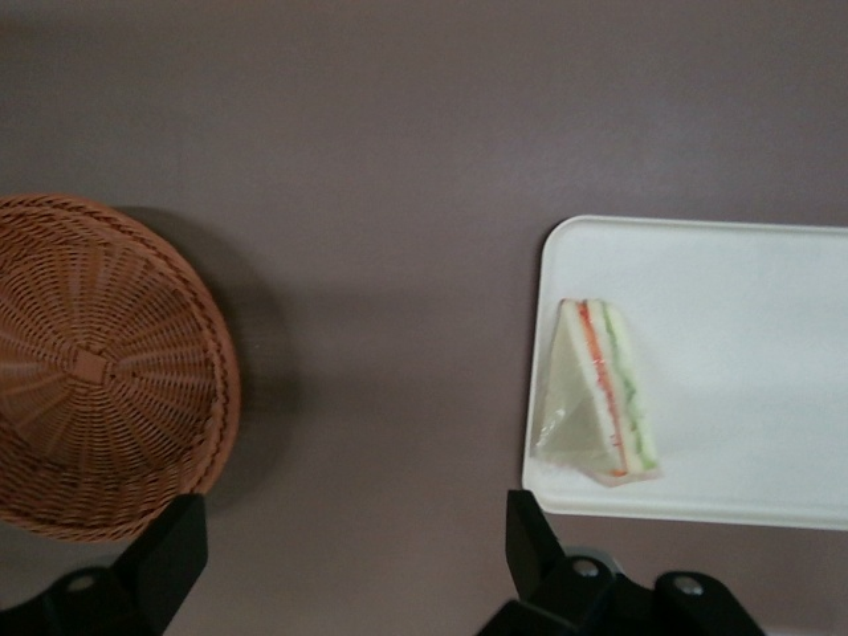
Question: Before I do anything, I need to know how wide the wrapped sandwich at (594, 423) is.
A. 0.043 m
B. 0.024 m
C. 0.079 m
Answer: C

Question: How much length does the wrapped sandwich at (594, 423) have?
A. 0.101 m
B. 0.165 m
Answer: B

